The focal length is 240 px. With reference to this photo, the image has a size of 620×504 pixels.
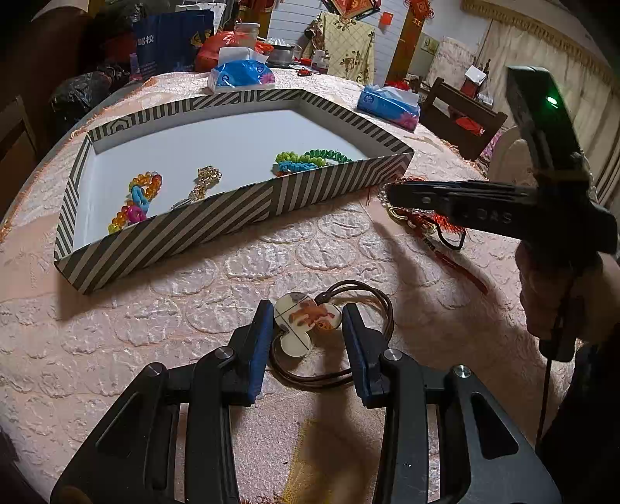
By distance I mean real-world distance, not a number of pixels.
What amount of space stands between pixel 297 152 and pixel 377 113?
0.303 m

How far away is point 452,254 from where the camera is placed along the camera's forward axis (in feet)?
0.626

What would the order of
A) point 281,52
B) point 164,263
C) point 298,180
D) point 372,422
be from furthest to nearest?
point 281,52 > point 298,180 > point 164,263 > point 372,422

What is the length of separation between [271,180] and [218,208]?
3.7 cm

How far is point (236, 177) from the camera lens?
0.645ft

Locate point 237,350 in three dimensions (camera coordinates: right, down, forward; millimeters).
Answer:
(-26, 36, 82)

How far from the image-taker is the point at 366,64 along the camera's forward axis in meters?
2.246

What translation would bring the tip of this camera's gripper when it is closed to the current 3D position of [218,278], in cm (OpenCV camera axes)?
(-5.2, -2.1, 0.5)

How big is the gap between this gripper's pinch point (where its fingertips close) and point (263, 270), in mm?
39

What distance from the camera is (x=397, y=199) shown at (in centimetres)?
17.9

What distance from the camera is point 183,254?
0.458 ft

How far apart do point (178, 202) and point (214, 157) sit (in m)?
0.072

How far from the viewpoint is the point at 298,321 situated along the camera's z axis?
120mm

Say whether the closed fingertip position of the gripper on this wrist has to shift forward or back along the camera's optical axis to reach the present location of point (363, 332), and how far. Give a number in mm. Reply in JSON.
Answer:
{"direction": "back", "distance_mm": 36}

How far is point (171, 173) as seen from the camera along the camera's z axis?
0.613 feet

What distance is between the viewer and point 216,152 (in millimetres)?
219

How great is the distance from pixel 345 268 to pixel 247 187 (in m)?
0.081

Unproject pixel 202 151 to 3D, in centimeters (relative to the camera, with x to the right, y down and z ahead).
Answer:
(-10.8, -10.9, 21.7)

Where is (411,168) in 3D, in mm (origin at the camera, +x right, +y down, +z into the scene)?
(141, -116, 286)

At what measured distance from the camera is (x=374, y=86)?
41.8 centimetres

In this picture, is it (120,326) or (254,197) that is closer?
(120,326)

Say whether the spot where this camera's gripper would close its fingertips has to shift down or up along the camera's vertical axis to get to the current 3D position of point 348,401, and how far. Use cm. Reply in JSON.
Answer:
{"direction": "down", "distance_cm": 4.0}

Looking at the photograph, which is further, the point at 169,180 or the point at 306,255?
the point at 169,180

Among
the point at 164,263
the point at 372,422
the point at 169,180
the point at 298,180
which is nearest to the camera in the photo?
the point at 372,422

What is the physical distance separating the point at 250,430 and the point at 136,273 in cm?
11.3

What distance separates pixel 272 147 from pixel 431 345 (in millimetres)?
238

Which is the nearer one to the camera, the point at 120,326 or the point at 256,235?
the point at 120,326
